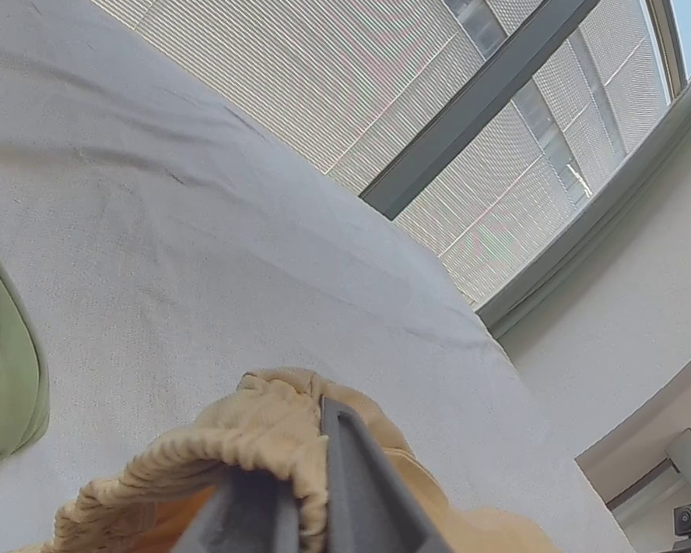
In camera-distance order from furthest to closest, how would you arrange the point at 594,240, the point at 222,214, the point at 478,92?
the point at 594,240
the point at 478,92
the point at 222,214

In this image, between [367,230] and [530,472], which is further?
[367,230]

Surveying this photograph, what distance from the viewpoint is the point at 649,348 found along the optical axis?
1660mm

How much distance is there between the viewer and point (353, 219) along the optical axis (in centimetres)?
109.3

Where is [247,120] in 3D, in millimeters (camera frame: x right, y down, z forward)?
(-260, -411, 991)

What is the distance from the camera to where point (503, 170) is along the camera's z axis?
5.270ft

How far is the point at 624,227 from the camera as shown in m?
1.843

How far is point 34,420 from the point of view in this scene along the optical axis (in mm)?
172

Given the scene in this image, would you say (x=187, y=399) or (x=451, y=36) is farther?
(x=451, y=36)

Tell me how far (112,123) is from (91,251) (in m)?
0.237

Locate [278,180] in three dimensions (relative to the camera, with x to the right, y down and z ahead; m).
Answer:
(-0.139, -0.200, 0.820)

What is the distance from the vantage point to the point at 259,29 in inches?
38.70

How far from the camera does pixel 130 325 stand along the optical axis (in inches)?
10.99

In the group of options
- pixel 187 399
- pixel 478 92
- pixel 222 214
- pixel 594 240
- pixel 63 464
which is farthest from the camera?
pixel 594 240

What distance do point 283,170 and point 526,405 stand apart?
0.891 m

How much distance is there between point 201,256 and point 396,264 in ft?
2.353

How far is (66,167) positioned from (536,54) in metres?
1.502

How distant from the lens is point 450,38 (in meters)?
1.230

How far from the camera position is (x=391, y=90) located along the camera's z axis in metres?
1.291

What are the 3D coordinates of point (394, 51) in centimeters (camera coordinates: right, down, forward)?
(17.4, -73.1, 118.8)

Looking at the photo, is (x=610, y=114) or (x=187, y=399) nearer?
(x=187, y=399)

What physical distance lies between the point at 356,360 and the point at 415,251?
95.4 centimetres

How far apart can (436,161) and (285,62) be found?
25.39 inches
